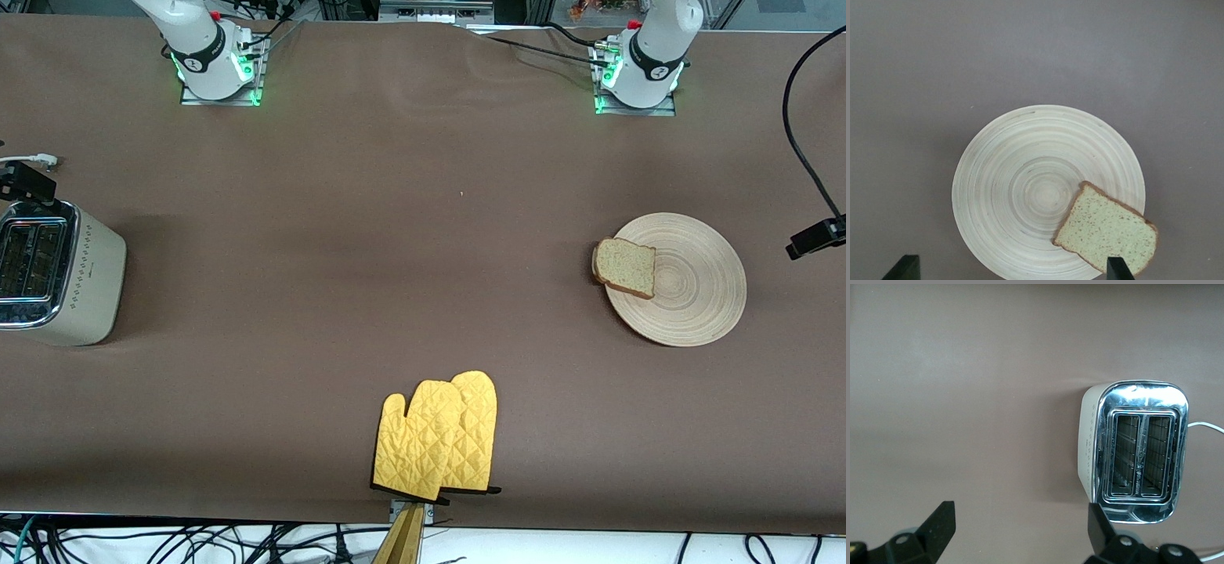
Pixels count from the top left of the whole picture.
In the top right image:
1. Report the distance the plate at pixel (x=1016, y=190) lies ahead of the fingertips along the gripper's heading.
349 millimeters.
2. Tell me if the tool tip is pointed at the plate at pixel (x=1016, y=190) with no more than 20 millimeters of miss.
Nope.
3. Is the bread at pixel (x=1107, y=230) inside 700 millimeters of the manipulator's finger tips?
Yep.
